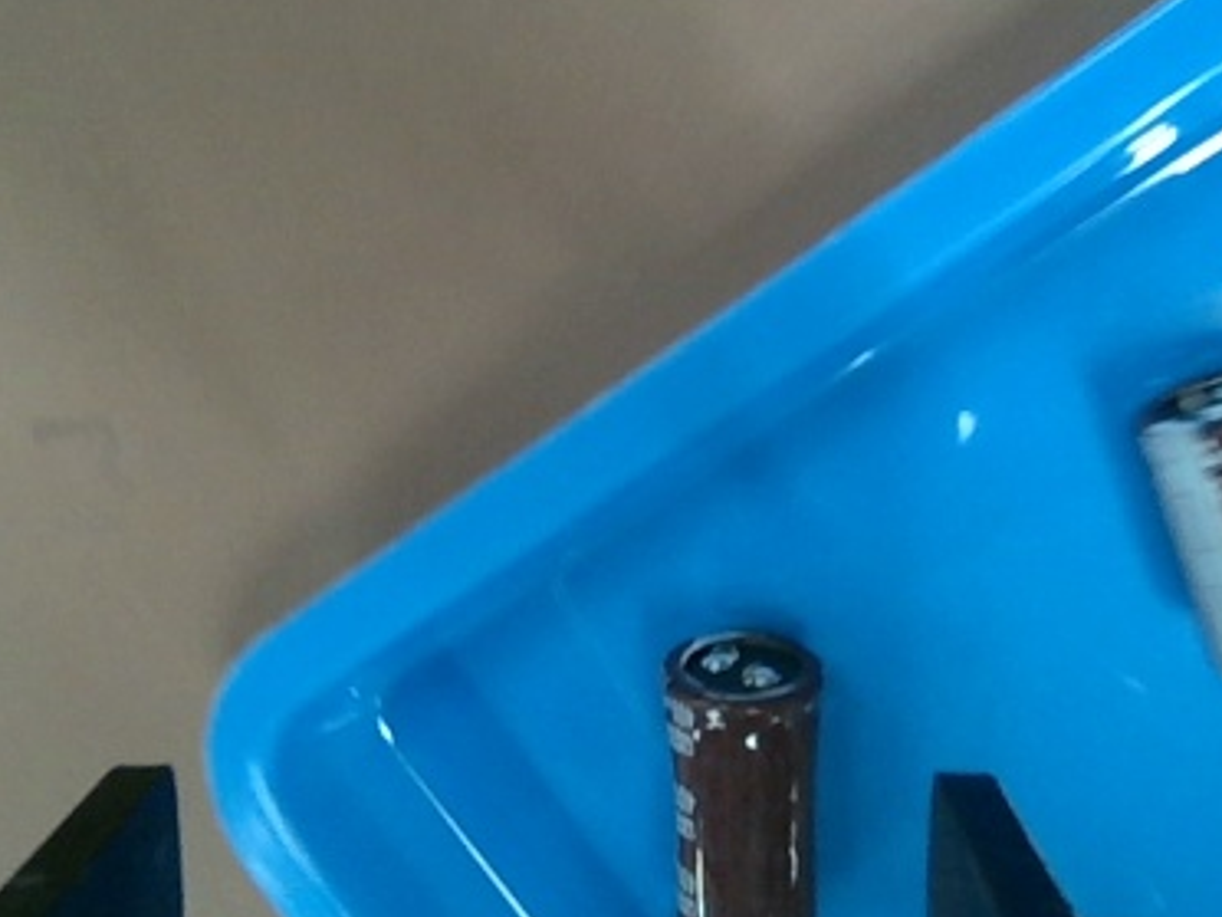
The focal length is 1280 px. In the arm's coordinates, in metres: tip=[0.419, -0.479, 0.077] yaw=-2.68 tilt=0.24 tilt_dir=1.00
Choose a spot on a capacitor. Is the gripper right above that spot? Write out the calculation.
Capacitor: pixel (744, 688)
Going straight down, the gripper lands at: (673, 588)
Error right in the picture ≈ 0.017 m
Error up in the picture ≈ -0.007 m
Picture right, in the arm's axes = (cos(yaw), sin(yaw)) = (cos(-2.68), sin(-2.68)) = (-0.895, -0.445)
Picture up, in the arm's axes = (-sin(yaw), cos(yaw)) = (0.445, -0.895)
Move = error right × picture right + error up × picture up = 0.017 × (-0.895, -0.445) + (-0.007) × (0.445, -0.895) = (-0.018, -0.001) m
Target = tip + move = (0.419, -0.479) + (-0.018, -0.001) = (0.401, -0.480) m
Distance to move = √((-0.018)² + (-0.001)²) = 0.018 m
Lined up (within 0.02 m)? 0.018 < 0.02, so yes
